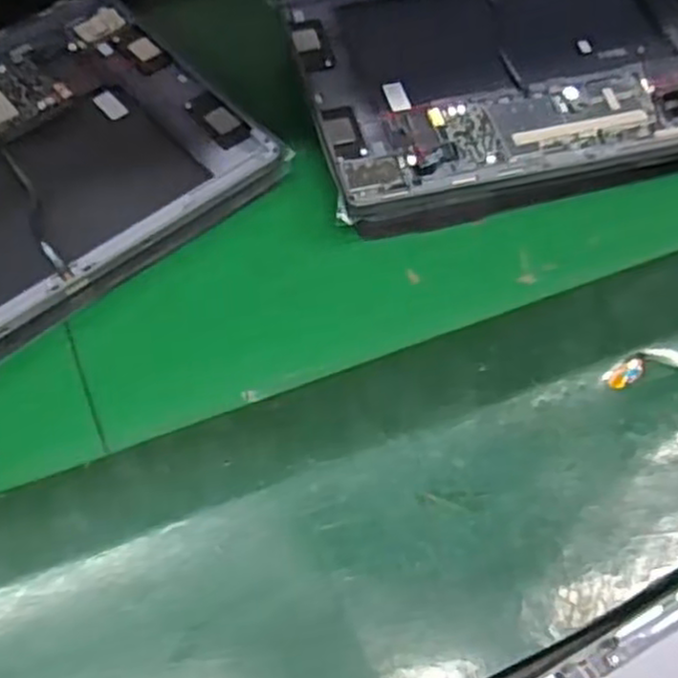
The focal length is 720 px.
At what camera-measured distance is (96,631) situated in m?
0.268

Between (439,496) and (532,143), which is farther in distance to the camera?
(532,143)

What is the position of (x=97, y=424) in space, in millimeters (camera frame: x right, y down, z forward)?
(-113, 41, 322)

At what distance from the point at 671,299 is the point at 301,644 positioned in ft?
0.808

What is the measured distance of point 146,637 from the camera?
26.9 cm

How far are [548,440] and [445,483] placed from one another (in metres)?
0.052

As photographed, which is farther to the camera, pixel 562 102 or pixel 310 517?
pixel 562 102

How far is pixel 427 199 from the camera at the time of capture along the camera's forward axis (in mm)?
377

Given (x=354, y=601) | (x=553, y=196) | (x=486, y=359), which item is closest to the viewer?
(x=354, y=601)

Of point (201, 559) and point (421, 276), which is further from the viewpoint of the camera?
point (421, 276)

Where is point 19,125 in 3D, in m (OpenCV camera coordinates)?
(-0.171, -0.111, 0.382)

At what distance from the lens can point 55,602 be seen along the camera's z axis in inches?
10.67

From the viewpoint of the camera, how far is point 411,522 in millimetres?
306

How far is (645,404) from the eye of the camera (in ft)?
1.124

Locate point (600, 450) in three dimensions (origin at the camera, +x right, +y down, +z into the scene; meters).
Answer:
(0.116, 0.052, 0.329)

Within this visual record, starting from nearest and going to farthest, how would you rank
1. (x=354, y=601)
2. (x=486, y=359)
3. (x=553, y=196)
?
(x=354, y=601) < (x=486, y=359) < (x=553, y=196)

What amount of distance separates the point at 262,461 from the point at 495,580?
0.364 ft

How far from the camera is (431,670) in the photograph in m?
0.272

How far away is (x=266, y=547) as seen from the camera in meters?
0.290

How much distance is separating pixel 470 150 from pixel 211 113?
0.451ft

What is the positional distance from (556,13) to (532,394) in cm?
24.6

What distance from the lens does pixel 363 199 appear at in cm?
37.0

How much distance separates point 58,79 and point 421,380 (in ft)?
0.852
